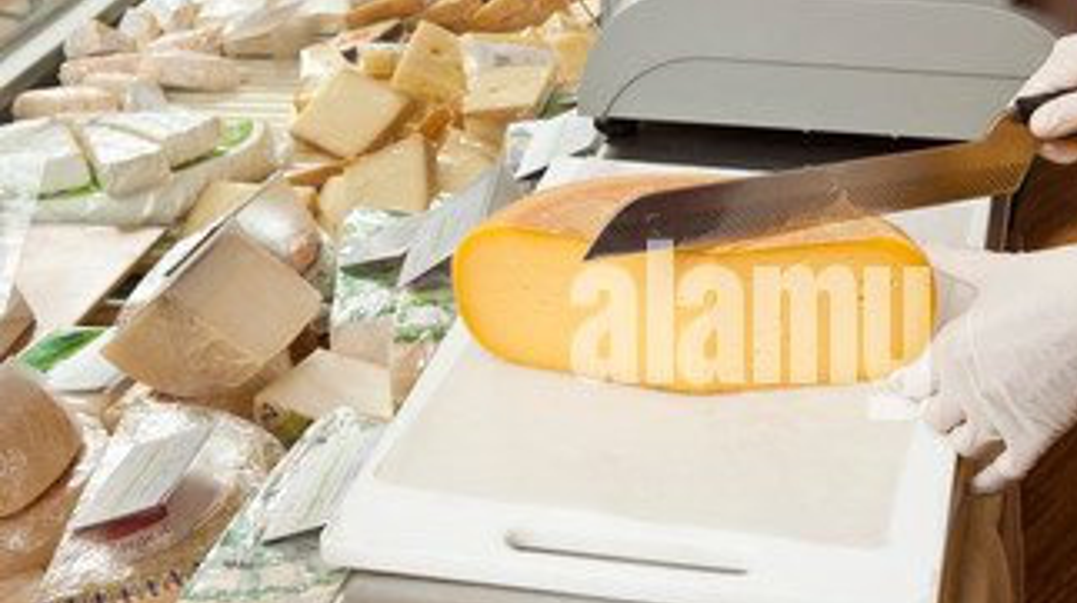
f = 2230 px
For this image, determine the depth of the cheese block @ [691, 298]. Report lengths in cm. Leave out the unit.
136.2
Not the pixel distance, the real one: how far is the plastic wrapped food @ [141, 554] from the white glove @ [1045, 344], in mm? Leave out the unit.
569
